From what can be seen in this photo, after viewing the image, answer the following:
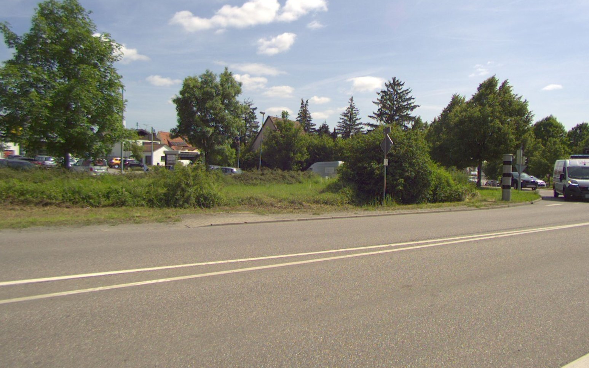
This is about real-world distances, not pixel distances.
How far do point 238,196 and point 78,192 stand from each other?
6.48m

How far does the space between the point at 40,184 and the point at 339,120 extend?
63.8 m

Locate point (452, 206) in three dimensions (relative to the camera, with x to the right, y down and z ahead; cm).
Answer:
(639, 85, 1544)

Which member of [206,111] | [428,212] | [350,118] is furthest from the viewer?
[350,118]

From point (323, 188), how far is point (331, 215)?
34.9 feet

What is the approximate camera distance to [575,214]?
13844 millimetres

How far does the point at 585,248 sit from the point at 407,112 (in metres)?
62.9

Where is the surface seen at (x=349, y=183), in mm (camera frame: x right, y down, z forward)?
(3203, -18, 21861)

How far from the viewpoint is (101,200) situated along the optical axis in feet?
45.0

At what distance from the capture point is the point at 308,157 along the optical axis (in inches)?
2032

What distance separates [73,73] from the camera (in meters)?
18.5

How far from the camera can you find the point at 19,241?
7.08m

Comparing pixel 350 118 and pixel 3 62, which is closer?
pixel 3 62

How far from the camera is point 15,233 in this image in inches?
311

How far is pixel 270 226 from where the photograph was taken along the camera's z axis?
9591mm

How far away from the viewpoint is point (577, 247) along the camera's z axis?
7.76 metres

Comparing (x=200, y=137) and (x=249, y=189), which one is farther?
(x=200, y=137)

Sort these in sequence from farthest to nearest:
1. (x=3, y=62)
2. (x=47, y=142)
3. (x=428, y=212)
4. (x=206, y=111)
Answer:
1. (x=206, y=111)
2. (x=47, y=142)
3. (x=3, y=62)
4. (x=428, y=212)

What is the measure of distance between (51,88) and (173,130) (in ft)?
32.0

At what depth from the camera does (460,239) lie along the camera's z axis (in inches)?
336

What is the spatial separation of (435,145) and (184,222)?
1347 inches

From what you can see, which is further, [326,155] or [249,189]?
[326,155]

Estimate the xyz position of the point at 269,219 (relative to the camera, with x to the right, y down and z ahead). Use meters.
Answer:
(-0.71, 0.97, 10.70)
